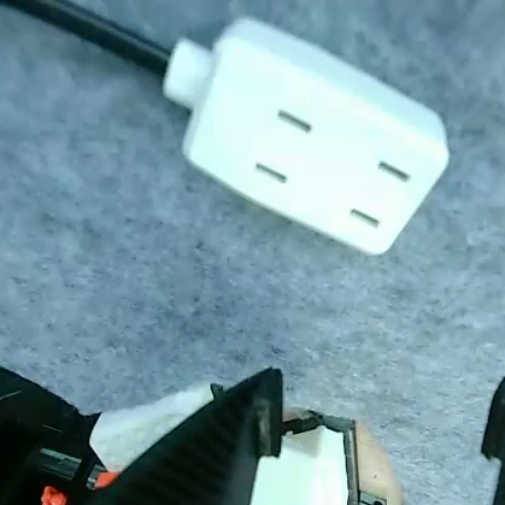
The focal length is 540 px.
the socket block seen at [316, 151] overall length (inches): 2.2
the socket block seen at [316, 151] width across (inches): 1.3
